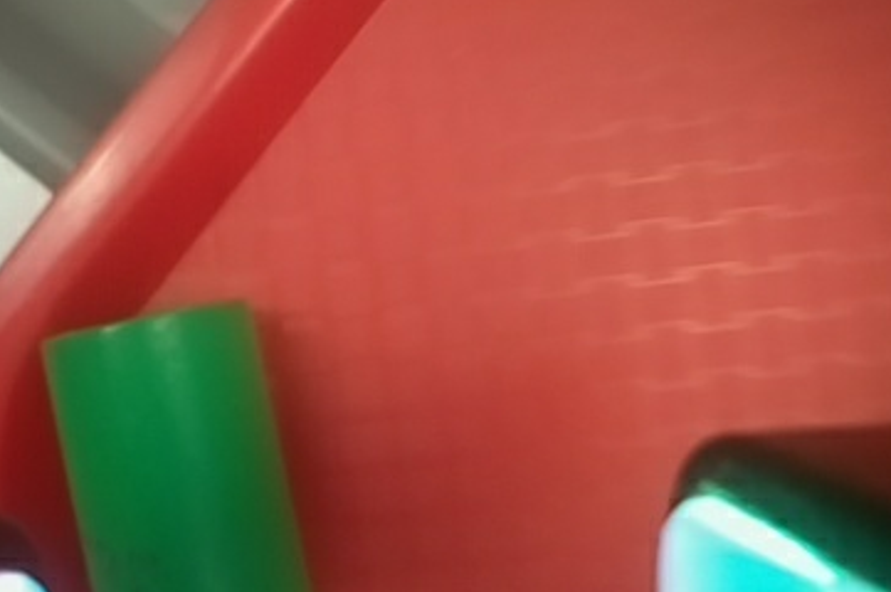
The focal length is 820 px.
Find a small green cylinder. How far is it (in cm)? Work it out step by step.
Pixel: (161, 398)
Endpoints: (89, 574), (294, 530)
Apparent span = √((294 − 89)² + (574 − 530)²) = 210 px
Physical span ≈ 2.9 cm
Distance from the camera = focal length × physical span / apparent span = 820 × 2.9 / 210 = 11.3 cm
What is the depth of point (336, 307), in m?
0.139
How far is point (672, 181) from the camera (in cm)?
13.8
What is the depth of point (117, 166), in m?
0.131
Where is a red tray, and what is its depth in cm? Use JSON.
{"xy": [618, 131], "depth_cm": 13.9}
